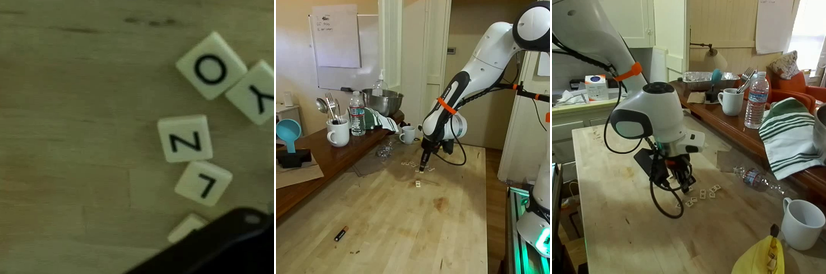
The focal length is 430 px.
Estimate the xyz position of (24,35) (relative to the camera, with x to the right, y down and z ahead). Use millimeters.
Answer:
(-37, -35, 161)

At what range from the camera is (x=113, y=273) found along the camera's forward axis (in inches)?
8.64

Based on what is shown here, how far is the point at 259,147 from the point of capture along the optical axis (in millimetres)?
164

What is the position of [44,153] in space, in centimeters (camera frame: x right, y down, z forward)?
(-3.6, 0.7, 18.7)

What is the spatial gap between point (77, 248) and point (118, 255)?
19mm

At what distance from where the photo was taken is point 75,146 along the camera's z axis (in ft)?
0.596

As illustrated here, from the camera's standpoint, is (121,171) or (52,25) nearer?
(52,25)

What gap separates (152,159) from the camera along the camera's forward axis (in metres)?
0.178

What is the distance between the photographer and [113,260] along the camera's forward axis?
214 millimetres

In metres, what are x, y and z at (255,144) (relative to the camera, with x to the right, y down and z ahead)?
(0.046, 0.003, 0.164)

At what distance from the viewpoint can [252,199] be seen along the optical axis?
0.178 m

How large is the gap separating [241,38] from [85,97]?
0.063 meters

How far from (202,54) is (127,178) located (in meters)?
0.066

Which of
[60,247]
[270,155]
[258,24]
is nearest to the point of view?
[258,24]

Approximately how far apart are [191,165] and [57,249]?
3.38 inches

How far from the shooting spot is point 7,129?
7.26 inches

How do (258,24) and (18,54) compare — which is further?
(18,54)

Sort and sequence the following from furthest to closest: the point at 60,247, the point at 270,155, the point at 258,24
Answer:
the point at 60,247 → the point at 270,155 → the point at 258,24

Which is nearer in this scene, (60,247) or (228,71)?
(228,71)

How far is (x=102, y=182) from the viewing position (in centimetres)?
18.9

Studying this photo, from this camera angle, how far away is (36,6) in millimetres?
154

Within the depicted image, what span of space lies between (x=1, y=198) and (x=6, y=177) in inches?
0.51

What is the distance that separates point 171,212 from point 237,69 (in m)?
0.075
